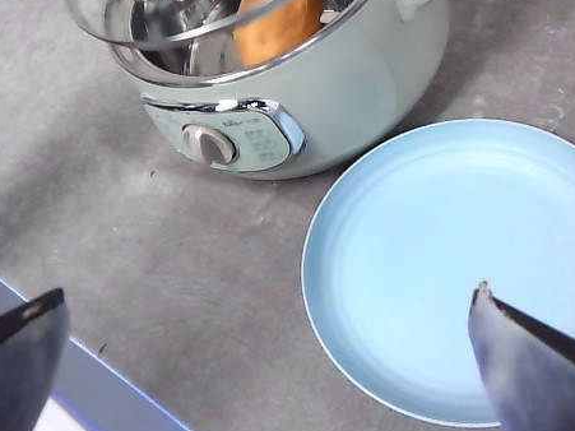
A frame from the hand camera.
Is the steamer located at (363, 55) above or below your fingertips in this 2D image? The steamer located at (363, 55) appears above the fingertips in the 2D image.
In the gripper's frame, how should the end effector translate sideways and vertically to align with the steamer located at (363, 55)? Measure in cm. The gripper should go 5.8 cm right and 2.4 cm up.
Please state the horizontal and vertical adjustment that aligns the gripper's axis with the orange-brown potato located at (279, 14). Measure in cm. It's 0.7 cm right and 4.3 cm up.
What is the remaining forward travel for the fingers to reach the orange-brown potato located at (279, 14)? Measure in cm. Roughly 31.3 cm ahead of the tips.
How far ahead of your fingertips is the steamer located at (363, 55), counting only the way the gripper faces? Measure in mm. 245 mm.
